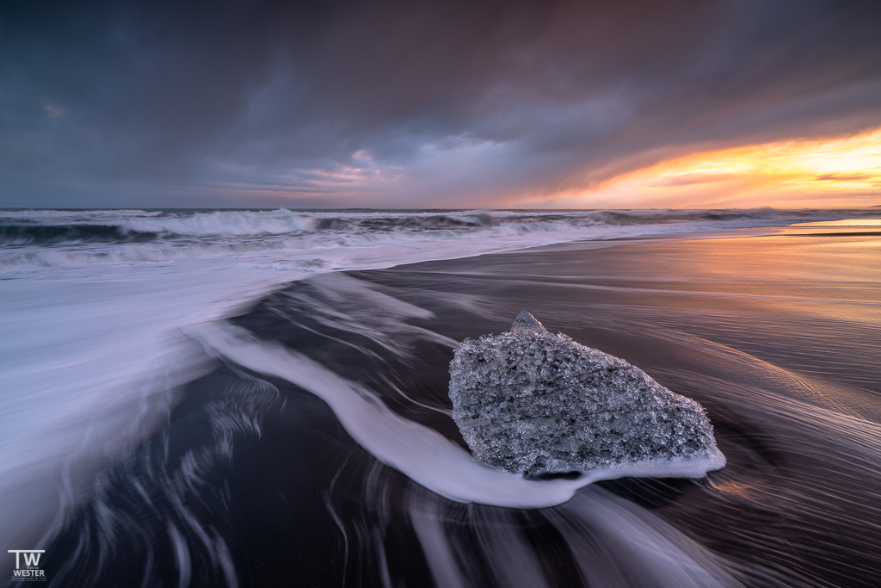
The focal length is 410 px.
**How long is the ice chunk near (571, 408) please? In m, please.**
0.700 m

**Let me know the depth of the ice chunk near (571, 408). In m, please.**
1.008 m

